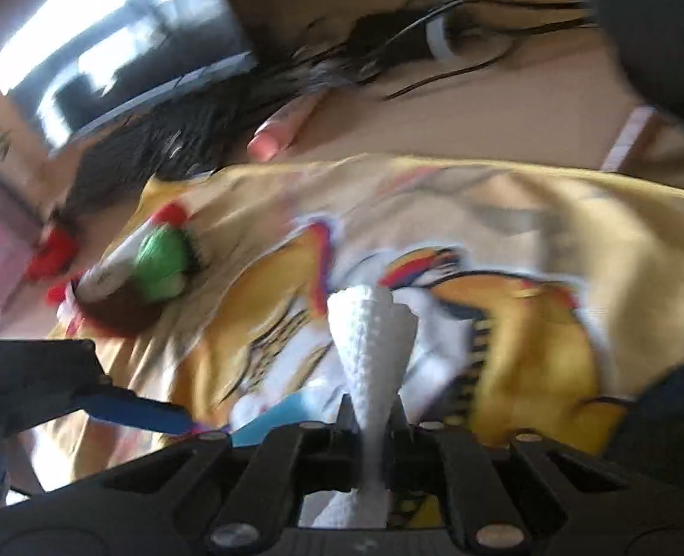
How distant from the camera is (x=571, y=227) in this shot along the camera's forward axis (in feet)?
0.70

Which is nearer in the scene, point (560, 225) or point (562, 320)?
point (562, 320)

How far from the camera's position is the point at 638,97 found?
17.9cm

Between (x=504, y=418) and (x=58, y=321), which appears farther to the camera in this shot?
(x=58, y=321)

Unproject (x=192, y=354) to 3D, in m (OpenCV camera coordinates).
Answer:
(-0.103, 0.052, 0.298)

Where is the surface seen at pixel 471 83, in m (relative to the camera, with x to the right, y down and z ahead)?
(0.105, -0.163, 0.341)

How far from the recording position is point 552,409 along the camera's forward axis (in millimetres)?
166

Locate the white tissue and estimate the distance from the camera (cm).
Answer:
(372, 339), 11.4 cm

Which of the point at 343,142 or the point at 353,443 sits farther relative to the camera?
the point at 343,142

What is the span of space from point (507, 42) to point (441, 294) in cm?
26.5

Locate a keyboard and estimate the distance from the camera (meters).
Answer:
(166, 151), 0.494 meters

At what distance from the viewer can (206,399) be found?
26.6 cm

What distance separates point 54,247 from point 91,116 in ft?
0.68

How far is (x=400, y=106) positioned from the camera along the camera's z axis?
1.206 ft

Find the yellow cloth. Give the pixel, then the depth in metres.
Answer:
(638, 242), 0.186 metres

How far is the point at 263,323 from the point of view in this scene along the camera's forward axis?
0.928 feet

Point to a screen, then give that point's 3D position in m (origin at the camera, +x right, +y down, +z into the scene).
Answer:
[106, 30], at (-0.275, -0.286, 0.414)

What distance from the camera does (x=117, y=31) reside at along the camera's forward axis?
16.01 inches

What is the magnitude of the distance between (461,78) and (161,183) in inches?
13.15

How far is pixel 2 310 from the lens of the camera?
63.2 centimetres

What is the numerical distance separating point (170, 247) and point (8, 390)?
0.649 ft
